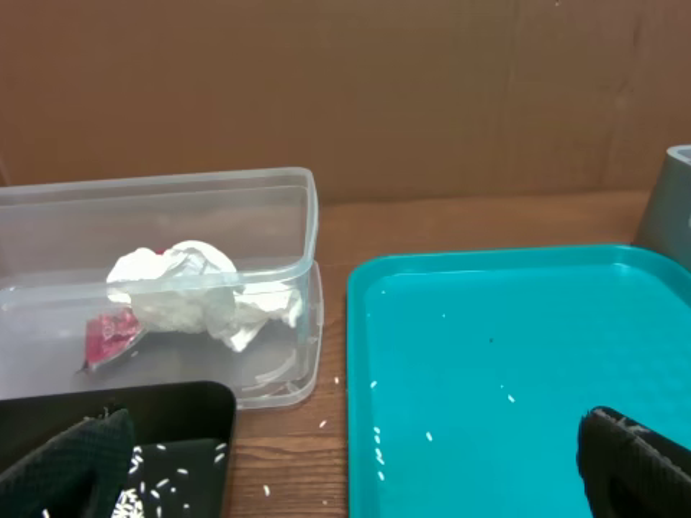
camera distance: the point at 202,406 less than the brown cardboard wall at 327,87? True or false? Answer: True
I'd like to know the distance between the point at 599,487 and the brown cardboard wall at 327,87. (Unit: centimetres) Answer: 53.4 centimetres or so.
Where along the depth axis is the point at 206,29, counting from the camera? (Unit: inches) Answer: It's about 20.8 inches away.
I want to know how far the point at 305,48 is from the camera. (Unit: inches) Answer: It's about 21.0 inches away.
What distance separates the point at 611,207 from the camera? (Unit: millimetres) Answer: Approximately 562 millimetres.
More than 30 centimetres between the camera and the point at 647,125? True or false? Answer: True
